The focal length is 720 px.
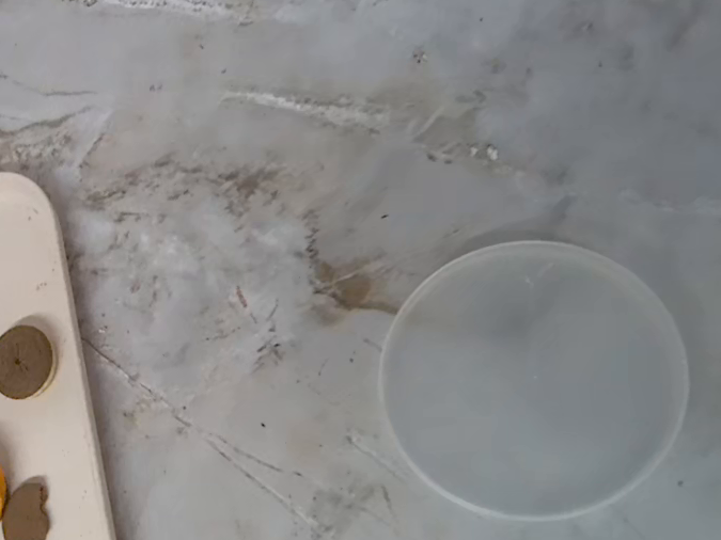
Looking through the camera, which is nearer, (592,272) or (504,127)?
(592,272)

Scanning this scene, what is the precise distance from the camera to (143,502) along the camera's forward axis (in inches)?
10.52

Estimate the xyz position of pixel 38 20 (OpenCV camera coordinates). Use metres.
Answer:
(-0.154, -0.116, 0.343)

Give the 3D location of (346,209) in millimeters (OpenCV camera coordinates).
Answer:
(-8, -20, 295)

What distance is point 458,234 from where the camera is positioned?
11.29 inches

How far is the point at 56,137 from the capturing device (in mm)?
323

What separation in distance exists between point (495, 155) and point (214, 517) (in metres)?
0.16

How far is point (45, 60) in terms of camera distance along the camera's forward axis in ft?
1.10

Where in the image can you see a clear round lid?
(531, 377)

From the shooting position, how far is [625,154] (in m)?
0.29

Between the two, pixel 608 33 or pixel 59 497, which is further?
pixel 608 33

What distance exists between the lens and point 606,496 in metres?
0.26

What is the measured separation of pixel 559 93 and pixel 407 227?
62 millimetres

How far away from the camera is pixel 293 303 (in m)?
0.29

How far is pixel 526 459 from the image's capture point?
0.26 m

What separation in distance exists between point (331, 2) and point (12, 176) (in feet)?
0.49

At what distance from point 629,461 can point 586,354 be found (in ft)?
0.11

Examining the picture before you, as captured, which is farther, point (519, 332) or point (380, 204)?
point (380, 204)
